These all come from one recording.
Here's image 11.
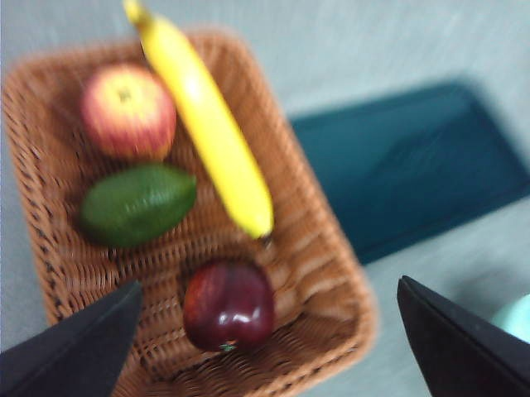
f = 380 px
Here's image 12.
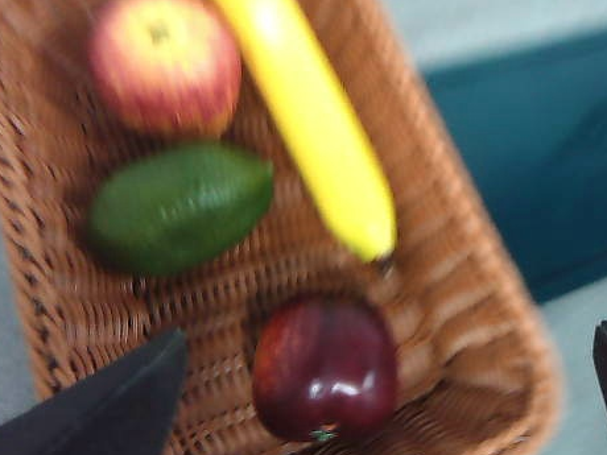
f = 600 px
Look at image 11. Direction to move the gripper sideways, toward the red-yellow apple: left.
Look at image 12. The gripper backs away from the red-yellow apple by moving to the right.
